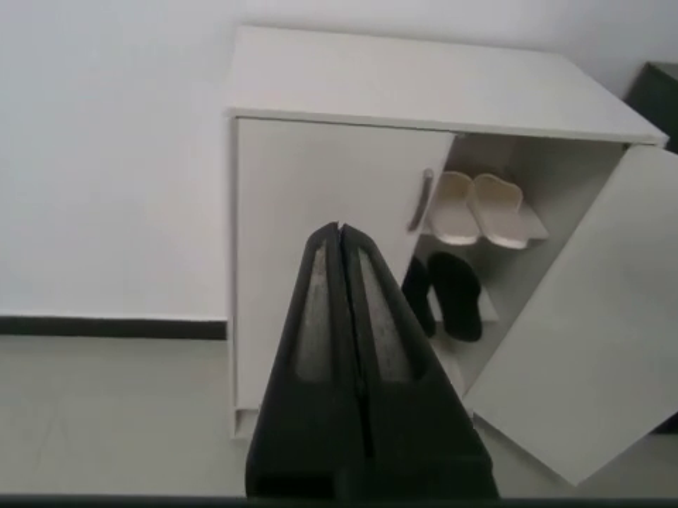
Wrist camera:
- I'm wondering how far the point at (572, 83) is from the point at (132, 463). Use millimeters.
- 1008 millimeters
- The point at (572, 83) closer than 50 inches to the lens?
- Yep
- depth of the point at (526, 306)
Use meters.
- 0.750 meters
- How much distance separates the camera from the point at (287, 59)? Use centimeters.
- 56.3 centimeters
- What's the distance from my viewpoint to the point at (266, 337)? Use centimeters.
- 70.5 centimeters
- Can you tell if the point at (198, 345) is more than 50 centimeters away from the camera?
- Yep
